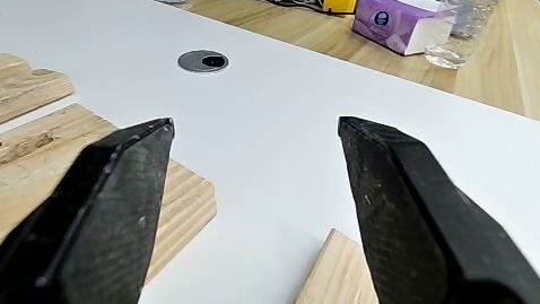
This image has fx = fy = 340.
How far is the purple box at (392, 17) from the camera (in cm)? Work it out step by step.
Real size ~ 15.6 cm
Edges: (357, 6), (448, 36)
Apparent size = sqrt((448 - 357)**2 + (36 - 6)**2) = 96 px
Depth = focal length * real size / apparent size = 340 * 15.6 / 96 = 55.2 cm
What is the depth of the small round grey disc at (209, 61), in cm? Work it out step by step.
Real size ~ 5.9 cm
Edges: (179, 61), (228, 61)
Apparent size = 228 - 179 = 49 px
Depth = focal length * real size / apparent size = 340 * 5.9 / 49 = 40.9 cm
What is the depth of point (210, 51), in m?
0.438
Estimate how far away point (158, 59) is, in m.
0.406
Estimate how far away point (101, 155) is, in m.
0.071
